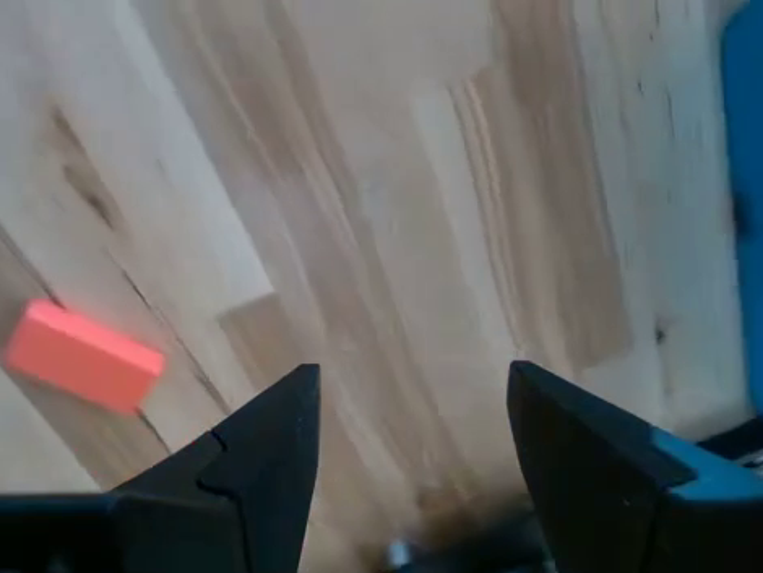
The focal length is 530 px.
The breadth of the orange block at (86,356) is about 1.3 inches.
